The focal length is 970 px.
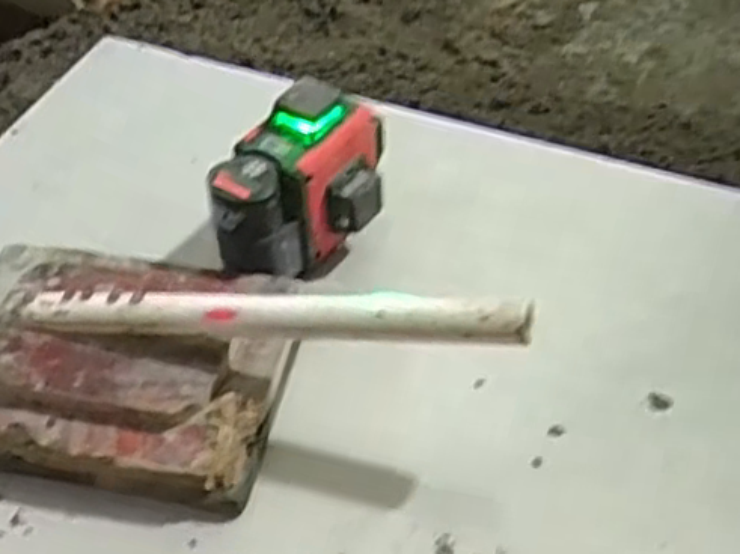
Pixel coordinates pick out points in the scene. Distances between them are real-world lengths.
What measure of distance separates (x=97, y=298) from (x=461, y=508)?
10.13 inches

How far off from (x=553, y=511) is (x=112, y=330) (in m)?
0.291

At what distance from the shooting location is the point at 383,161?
0.733m

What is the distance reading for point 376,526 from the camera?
22.67 inches

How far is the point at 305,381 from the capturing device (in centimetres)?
65.6

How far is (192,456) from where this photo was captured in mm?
571

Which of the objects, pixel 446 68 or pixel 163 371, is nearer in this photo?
pixel 163 371

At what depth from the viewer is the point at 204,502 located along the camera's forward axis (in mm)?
593

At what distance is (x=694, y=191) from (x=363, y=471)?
33.8 centimetres

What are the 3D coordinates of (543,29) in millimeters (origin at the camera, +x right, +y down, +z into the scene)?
(186, -266, 1039)

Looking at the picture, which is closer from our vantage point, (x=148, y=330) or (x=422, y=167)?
(x=148, y=330)

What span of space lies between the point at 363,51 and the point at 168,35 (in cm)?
19.9

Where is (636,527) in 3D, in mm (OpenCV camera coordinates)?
(158, 149, 575)

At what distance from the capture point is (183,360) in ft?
1.984

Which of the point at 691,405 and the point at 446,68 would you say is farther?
the point at 446,68

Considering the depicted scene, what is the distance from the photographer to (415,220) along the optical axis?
725 millimetres

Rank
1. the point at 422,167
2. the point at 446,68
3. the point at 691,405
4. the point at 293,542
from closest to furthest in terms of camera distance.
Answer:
the point at 293,542 → the point at 691,405 → the point at 422,167 → the point at 446,68

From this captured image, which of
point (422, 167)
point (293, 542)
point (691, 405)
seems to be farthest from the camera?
point (422, 167)

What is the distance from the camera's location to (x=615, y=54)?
1.010m

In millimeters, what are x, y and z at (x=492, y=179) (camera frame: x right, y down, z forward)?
(92, -73, 732)

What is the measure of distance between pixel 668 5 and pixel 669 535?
2.204 feet

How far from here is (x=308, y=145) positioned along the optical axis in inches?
25.71

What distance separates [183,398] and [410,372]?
0.526 ft
